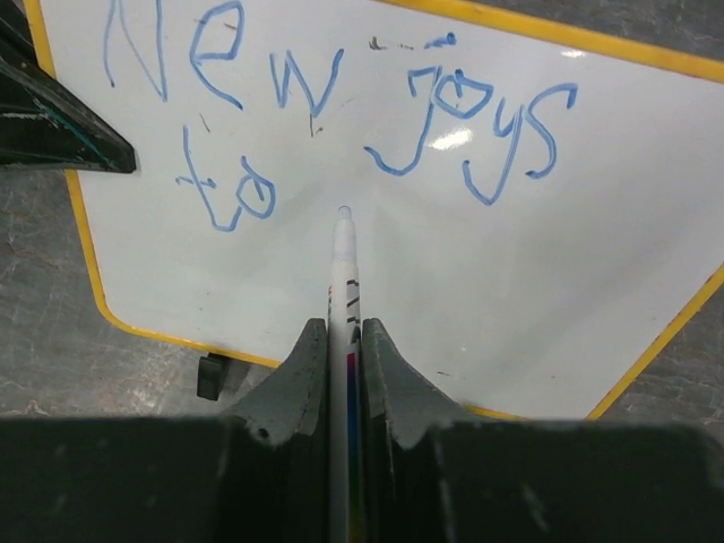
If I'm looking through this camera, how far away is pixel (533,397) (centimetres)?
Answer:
The camera is 28.7 centimetres from pixel (533,397).
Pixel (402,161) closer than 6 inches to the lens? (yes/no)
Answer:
No
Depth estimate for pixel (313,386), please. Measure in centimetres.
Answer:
I'd estimate 9.1 centimetres.
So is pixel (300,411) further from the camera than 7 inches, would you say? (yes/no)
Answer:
No
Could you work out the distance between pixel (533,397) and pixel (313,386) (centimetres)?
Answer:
It comes to 23.1 centimetres.
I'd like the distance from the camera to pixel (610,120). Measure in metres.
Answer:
The depth is 0.178 metres.
